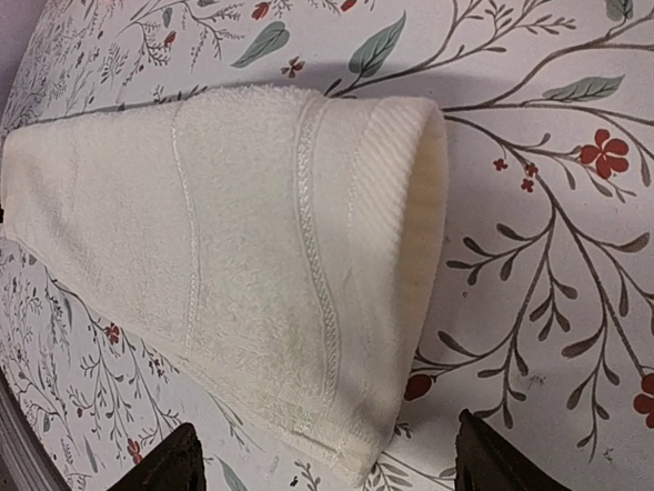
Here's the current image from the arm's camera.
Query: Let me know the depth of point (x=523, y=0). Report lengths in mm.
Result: 105
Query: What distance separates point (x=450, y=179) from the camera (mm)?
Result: 115
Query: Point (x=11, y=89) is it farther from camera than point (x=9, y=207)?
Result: Yes.
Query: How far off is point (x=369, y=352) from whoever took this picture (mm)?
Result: 108
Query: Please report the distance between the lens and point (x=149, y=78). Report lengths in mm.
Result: 208
